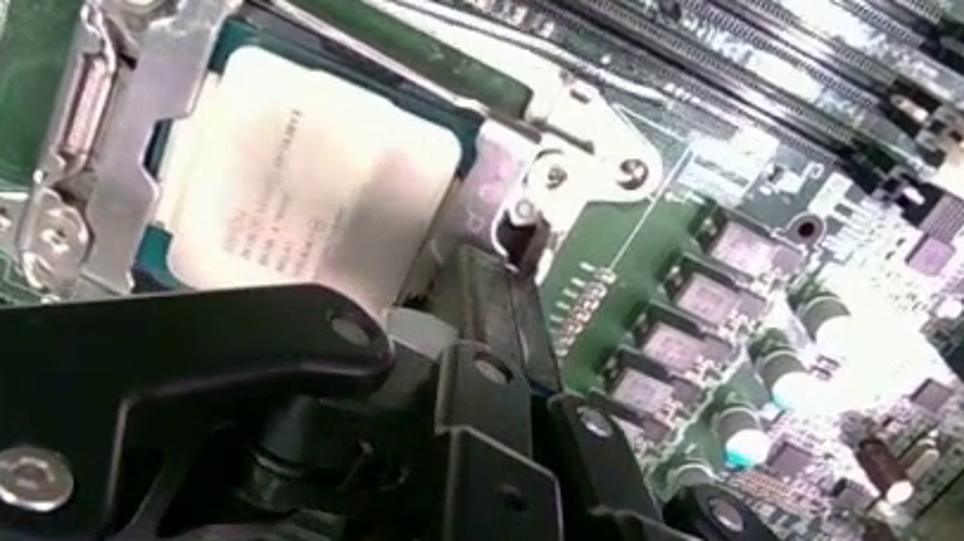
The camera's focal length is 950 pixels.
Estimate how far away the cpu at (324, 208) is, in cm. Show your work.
Real size ≈ 4.2 cm
Edges: (172, 143), (416, 247)
Size in pixels = √((416 - 172)² + (247 - 143)²) = 265 px
Distance from the camera = focal length · real size / size in pixels = 950 · 4.2 / 265 = 15.1 cm
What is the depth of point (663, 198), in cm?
15.7
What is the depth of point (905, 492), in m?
0.171
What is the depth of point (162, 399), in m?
0.088
